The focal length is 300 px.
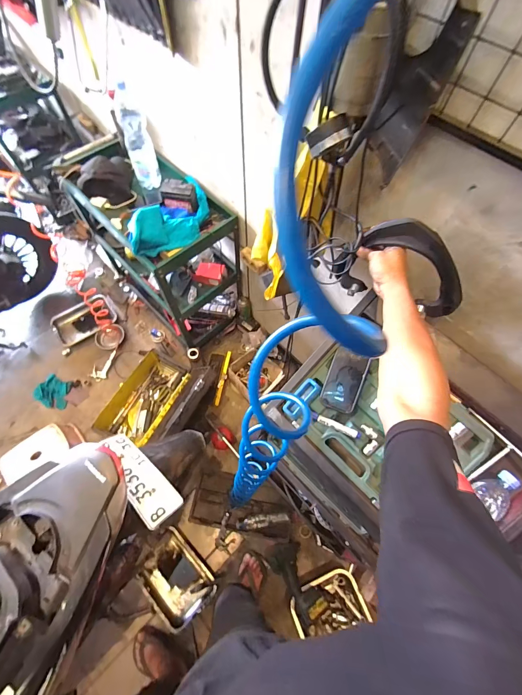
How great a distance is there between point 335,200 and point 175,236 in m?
0.594

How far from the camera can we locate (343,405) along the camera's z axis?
0.704 meters

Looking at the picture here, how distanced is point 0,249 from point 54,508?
155.2 cm

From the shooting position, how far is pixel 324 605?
1143 millimetres

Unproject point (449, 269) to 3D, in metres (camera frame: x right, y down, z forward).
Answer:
(0.338, -0.140, 0.536)

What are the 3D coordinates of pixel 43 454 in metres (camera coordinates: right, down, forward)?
(-0.990, 0.486, 1.357)

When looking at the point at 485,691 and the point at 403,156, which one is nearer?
the point at 485,691

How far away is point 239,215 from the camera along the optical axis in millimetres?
1113

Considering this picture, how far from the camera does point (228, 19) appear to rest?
2.088ft

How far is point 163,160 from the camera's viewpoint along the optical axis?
1.221 metres

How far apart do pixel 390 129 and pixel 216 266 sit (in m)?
0.970

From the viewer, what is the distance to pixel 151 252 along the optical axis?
39.57 inches

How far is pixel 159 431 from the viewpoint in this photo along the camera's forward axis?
1.332 metres

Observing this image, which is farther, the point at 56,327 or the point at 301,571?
the point at 56,327

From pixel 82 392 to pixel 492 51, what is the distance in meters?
1.842

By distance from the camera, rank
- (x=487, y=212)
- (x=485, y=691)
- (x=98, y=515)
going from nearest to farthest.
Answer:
(x=485, y=691) < (x=487, y=212) < (x=98, y=515)

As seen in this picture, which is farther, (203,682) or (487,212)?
(487,212)

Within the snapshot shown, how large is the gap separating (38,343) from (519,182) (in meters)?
2.108

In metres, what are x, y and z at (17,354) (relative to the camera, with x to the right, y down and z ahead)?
(-1.381, 0.040, 1.687)

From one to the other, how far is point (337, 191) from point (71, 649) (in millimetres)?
1097

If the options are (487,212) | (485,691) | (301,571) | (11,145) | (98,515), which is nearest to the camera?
(485,691)

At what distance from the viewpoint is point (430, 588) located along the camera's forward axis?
0.192 meters

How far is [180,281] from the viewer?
1.425m
